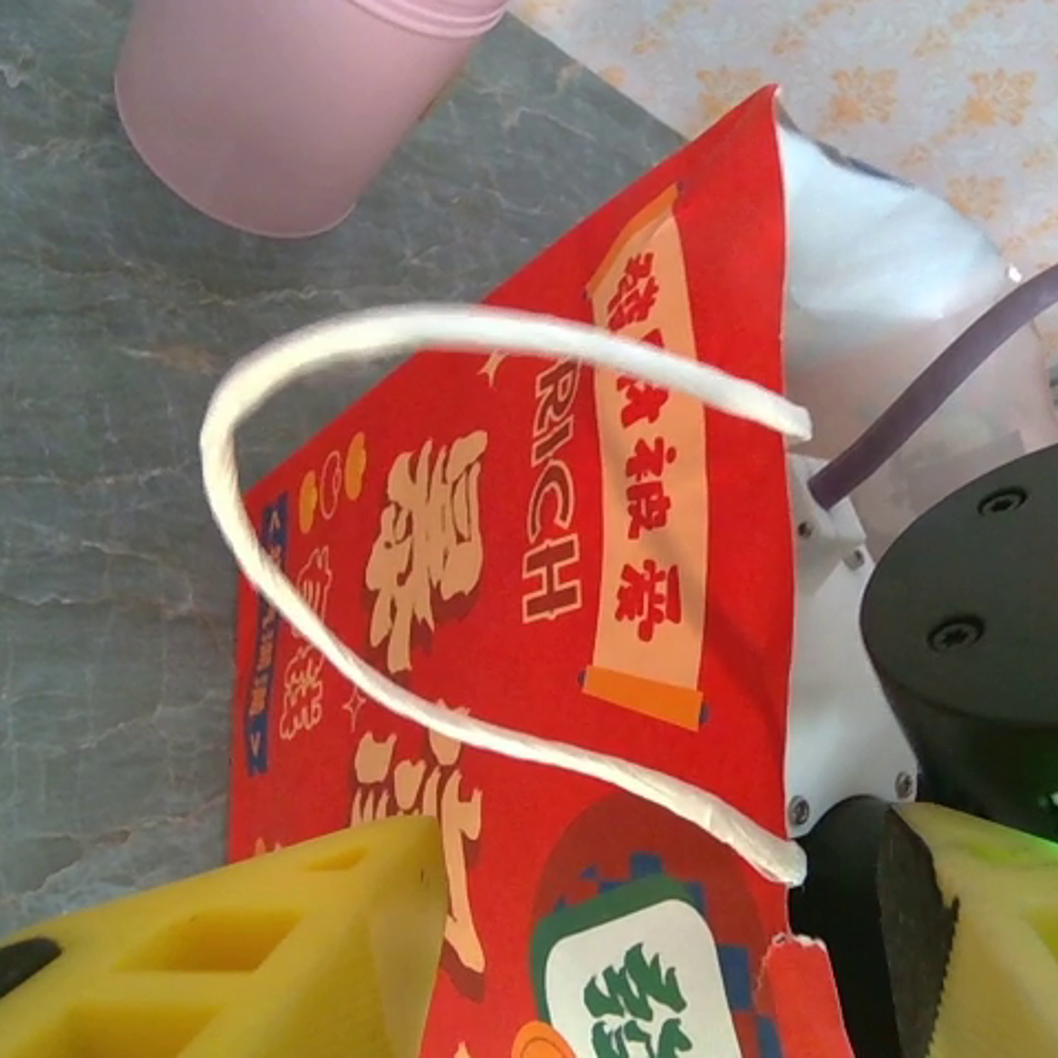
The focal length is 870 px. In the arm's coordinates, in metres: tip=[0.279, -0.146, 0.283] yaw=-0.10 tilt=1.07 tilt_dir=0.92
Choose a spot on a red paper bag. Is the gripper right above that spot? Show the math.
Red paper bag: pixel (552, 541)
Where the gripper would land: (96, 879)
Gap right in the picture ≈ 0.024 m
Gap up in the picture ≈ 0.060 m
Picture right, in the arm's axes = (cos(yaw), sin(yaw)) = (cos(-0.10), sin(-0.10)) = (0.995, -0.100)
Picture up, in the arm's axes = (-sin(yaw), cos(yaw)) = (0.100, 0.995)
Move = gap right × picture right + gap up × picture up = 0.024 × (0.995, -0.100) + 0.060 × (0.100, 0.995) = (0.030, 0.057) m
Target = tip + move = (0.279, -0.146) + (0.030, 0.057) = (0.309, -0.089) m
Length of the move = √(0.030² + 0.057²) = 0.064 m
Lined up (within 0.02 m)? 0.064 ≥ 0.02, so no
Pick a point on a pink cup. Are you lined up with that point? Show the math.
Pink cup: pixel (267, 109)
Where the gripper would land: (96, 879)
Gap right in the picture ≈ -0.014 m (measured parallel to the ground, though from here the point appears right of the landing spot)
Gap up in the picture ≈ 0.265 m
Picture right, in the arm's axes = (cos(yaw), sin(yaw)) = (cos(-0.10), sin(-0.10)) = (0.995, -0.100)
Picture up, in the arm's axes = (-sin(yaw), cos(yaw)) = (0.100, 0.995)
Move = gap right × picture right + gap up × picture up = -0.014 × (0.995, -0.100) + 0.265 × (0.100, 0.995) = (0.013, 0.265) m
Target = tip + move = (0.279, -0.146) + (0.013, 0.265) = (0.292, 0.119) m
Length of the move = √(0.013² + 0.265²) = 0.265 m
Lined up (within 0.02 m)? 0.265 ≥ 0.02, so no
